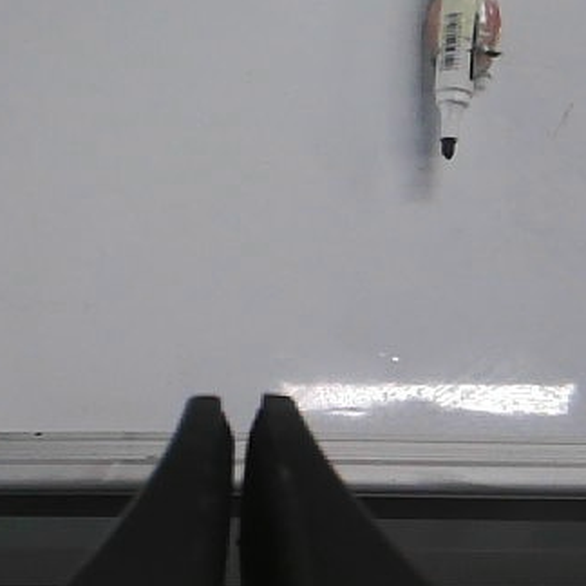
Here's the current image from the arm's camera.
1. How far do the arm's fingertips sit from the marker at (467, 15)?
Right now, the marker at (467, 15) is 0.268 metres from the gripper tips.
